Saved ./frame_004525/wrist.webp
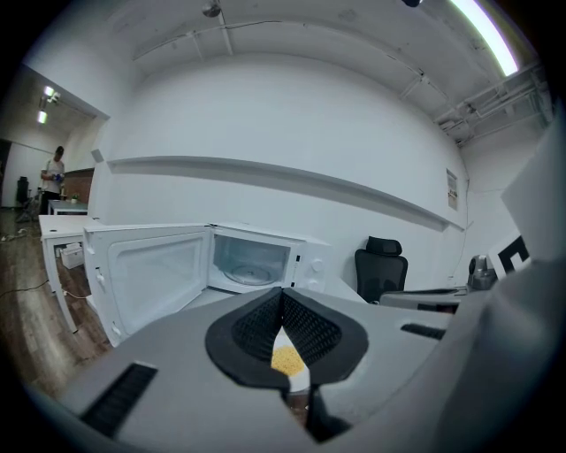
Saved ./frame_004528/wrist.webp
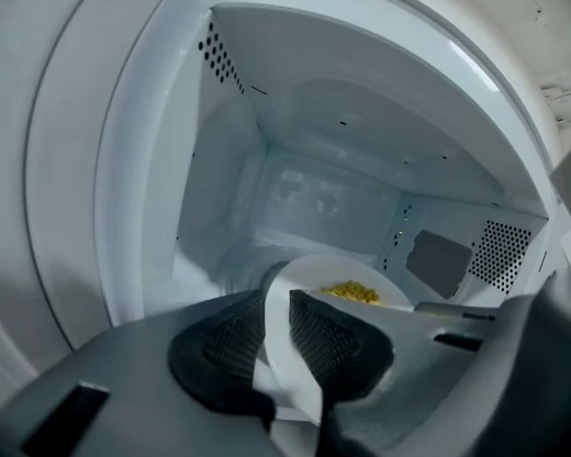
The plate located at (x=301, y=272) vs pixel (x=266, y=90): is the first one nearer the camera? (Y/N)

N

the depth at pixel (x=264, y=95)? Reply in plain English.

In camera coordinates, pixel (x=264, y=95) has a depth of 3.7 inches.

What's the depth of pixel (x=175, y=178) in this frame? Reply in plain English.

The depth at pixel (x=175, y=178) is 2.4 inches.

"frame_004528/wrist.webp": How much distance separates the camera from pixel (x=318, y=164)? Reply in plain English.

From the lens, pixel (x=318, y=164) is about 11.2 inches away.

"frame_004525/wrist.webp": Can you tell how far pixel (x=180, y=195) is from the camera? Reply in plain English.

From the lens, pixel (x=180, y=195) is about 43.7 inches away.

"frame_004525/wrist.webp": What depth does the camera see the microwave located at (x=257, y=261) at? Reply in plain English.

The microwave located at (x=257, y=261) lies at roughly 28.7 inches from the camera.

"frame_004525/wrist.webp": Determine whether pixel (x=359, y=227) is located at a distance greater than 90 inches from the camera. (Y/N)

N

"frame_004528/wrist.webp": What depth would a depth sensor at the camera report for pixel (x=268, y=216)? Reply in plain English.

Relative to the camera, pixel (x=268, y=216) sits at a depth of 12.5 inches.

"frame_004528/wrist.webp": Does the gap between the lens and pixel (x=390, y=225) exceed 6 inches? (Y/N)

Y

